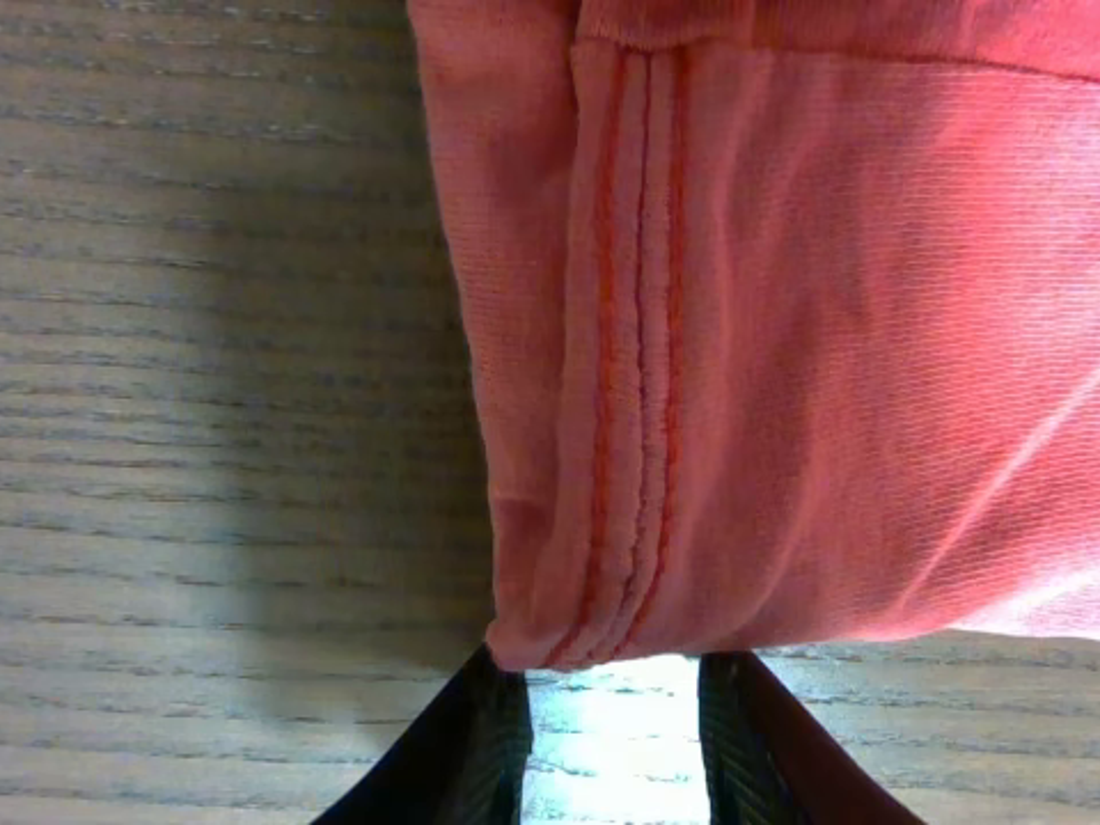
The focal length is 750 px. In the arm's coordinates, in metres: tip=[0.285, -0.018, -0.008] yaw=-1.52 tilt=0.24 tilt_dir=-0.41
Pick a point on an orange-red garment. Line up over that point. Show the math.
Orange-red garment: at (897, 250)
Spot straight below the gripper: (602, 652)
Offset right in the image ≈ 0.032 m
Offset up in the image ≈ 0.054 m
Image right, in the arm's axes = (cos(yaw), sin(yaw)) = (cos(-1.52), sin(-1.52)) = (0.051, -0.999)
Image up, in the arm's axes = (-sin(yaw), cos(yaw)) = (0.999, 0.051)
Move = offset right × image right + offset up × image up = 0.032 × (0.051, -0.999) + 0.054 × (0.999, 0.051) = (0.056, -0.029) m
New position = tip + move = (0.285, -0.018) + (0.056, -0.029) = (0.341, -0.047) m
Length of the move = √(0.056² + (-0.029)²) = 0.063 m
Lined up to begin with (within 0.02 m)? 0.063 ≥ 0.02, so no
